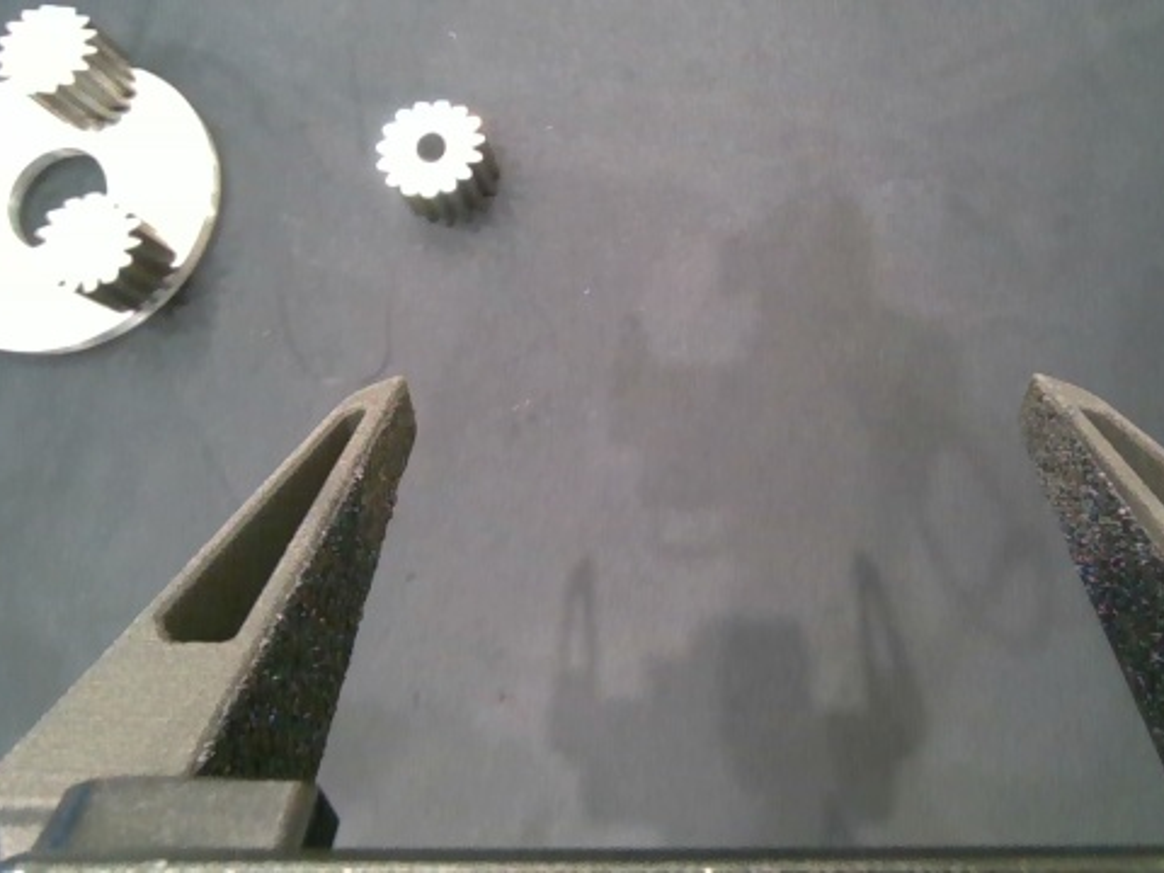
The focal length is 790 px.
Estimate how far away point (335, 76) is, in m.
0.35
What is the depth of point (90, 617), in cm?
31.2
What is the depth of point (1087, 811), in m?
0.27
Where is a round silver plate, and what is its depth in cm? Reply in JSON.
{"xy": [10, 306], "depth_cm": 33.1}
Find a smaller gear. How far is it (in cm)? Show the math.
Pixel: (435, 166)
Edges: (396, 115), (483, 202)
Size in the image = √((483 − 396)² + (202 − 115)²) = 123 px
True size ≈ 4.7 cm
Distance from the camera = focal length × true size ÷ size in the image = 790 × 4.7 ÷ 123 = 30.2 cm
